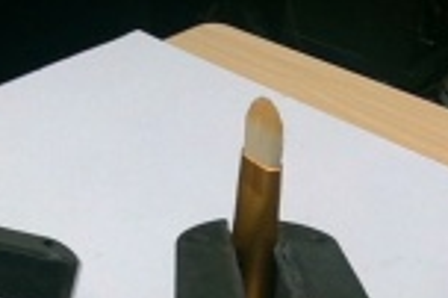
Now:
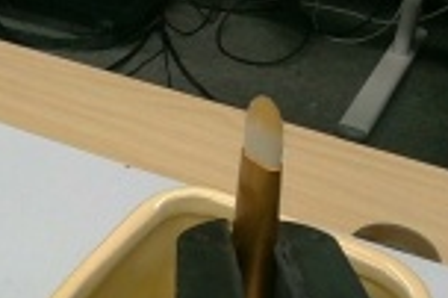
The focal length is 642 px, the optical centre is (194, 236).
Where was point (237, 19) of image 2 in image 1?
out of view
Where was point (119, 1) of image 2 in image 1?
[403, 64]
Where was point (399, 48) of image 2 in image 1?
out of view
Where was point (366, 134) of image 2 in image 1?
out of view
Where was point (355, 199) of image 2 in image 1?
out of view
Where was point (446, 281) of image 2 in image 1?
out of view
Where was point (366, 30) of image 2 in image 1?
out of view
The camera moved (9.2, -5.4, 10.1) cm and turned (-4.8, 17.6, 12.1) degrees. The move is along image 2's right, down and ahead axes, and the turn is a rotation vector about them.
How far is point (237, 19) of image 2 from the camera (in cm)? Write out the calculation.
In image 1: out of view, so can't triangulate
Depth by eye ≈ 174.7 cm
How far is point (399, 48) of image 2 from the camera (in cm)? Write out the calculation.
In image 1: out of view, so can't triangulate
Depth by eye ≈ 154.6 cm
